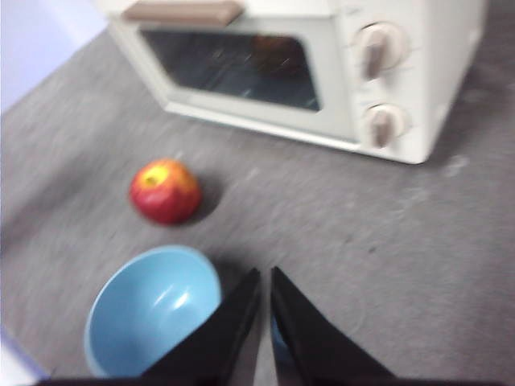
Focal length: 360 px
### Suppose a robot must pull the bowl seen at (x=163, y=293), not push it, so it lines up with the image centre. Which side of the bowl seen at (x=163, y=293) should the gripper hold, left or right?
right

### Suppose the image is mirrored top-to-bottom; is the apple seen at (x=165, y=193) then positioned lower in it than the beige handle seen at (x=217, y=14)?
no

### Say someone nudges the apple seen at (x=165, y=193) straight toward the middle of the picture. Would it slide left or right?
right

